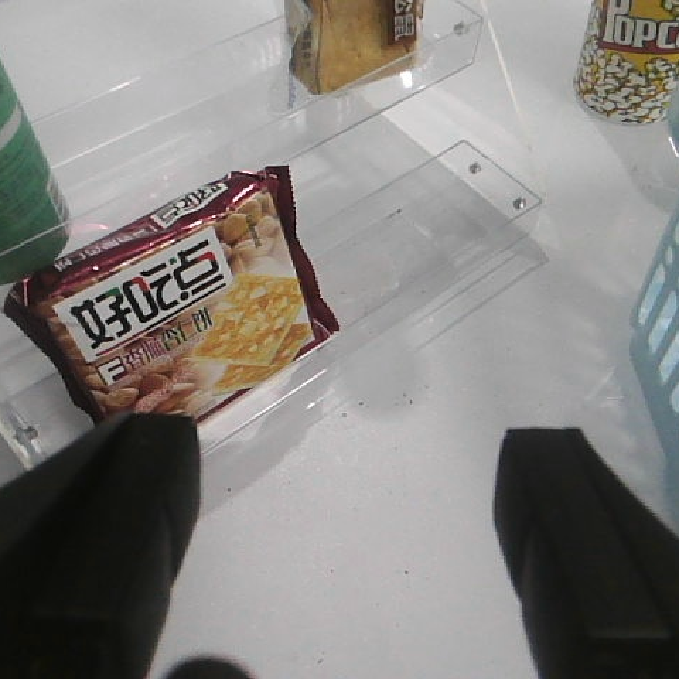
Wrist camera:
Need depth of the red snack packet at column 180, row 310 from the camera. Give it in inches. 13.4 inches
Is the red snack packet at column 180, row 310 more than 10 inches in width? nope
